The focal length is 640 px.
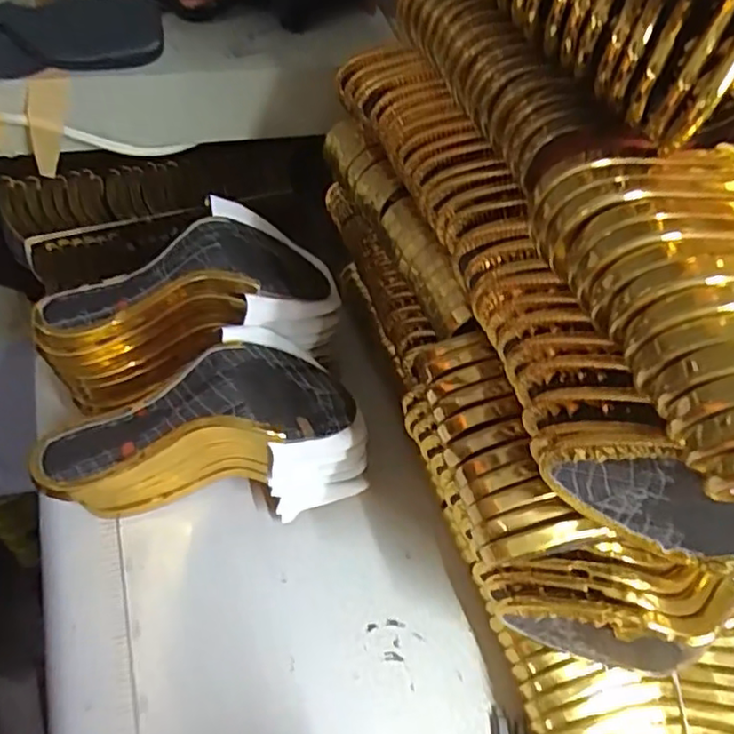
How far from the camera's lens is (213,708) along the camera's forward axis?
0.438 metres

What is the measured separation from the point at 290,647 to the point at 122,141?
1.355 feet

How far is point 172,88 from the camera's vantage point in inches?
19.38

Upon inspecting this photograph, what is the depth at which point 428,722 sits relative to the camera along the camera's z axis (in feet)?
1.443

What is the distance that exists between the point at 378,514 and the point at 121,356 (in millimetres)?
239

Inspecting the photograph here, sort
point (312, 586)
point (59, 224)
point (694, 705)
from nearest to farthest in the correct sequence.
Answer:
point (694, 705)
point (312, 586)
point (59, 224)

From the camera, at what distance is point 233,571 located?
0.488m

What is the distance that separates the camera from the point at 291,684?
451mm

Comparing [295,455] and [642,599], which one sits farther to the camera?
[295,455]

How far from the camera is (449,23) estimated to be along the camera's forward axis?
373 millimetres

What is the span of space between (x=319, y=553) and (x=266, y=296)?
0.672ft

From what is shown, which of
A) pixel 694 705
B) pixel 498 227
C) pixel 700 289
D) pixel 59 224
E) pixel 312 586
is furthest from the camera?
pixel 59 224

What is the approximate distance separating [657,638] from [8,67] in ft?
1.877

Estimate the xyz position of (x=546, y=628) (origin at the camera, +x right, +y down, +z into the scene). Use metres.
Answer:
(0.109, 0.160, 0.388)

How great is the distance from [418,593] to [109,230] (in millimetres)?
482

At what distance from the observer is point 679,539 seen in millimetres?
296

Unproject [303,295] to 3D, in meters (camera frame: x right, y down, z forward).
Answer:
(-0.050, -0.056, 0.498)

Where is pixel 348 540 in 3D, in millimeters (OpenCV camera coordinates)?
(-15, 139, 508)

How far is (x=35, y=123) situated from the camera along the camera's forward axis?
0.478 m

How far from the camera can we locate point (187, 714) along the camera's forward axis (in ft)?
1.421

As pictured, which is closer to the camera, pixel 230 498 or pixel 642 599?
pixel 642 599

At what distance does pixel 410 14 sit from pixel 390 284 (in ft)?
0.645
